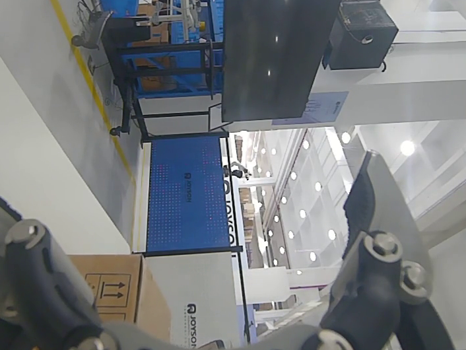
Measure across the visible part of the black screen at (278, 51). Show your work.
True span ≈ 78.4 cm
Opposite edges: (224, 50), (323, 53)
Span in pixels = √((323 - 224)² + (53 - 50)²) = 99 px
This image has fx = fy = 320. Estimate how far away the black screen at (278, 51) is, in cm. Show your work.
Distance = focal length × true span / span in pixels = 320 × 78.4 / 99 = 253.4 cm
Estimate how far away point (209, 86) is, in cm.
285.0
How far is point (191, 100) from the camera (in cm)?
349.2
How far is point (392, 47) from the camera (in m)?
3.678
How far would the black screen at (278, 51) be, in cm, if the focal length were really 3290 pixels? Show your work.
Distance = focal length × true span / span in pixels = 3290 × 78.4 / 99 = 2605.4 cm
